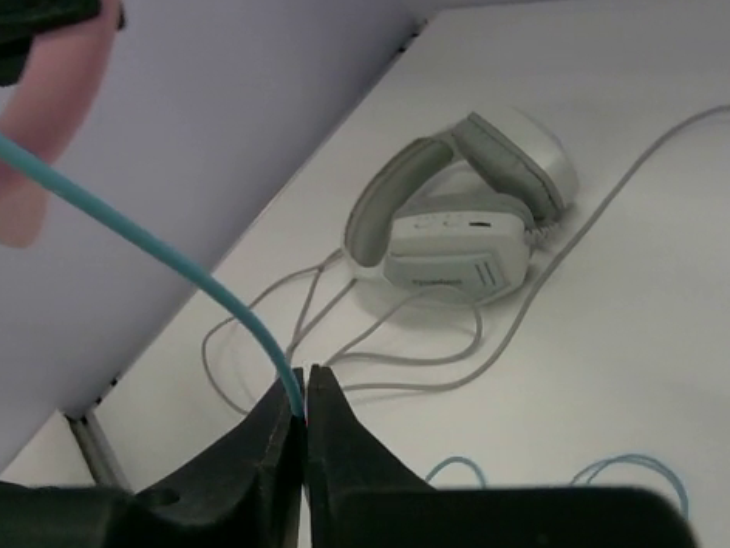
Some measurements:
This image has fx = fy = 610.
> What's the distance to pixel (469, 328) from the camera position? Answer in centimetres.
Its depth is about 48.1 centimetres.
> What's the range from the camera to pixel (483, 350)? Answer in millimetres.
I'd say 461 millimetres.
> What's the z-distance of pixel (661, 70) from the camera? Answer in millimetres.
Looks like 542 millimetres.
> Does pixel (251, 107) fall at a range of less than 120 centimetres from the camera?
Yes.
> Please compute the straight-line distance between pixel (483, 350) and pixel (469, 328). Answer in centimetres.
My estimate is 2.6 centimetres.
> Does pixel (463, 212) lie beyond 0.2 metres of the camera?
Yes.
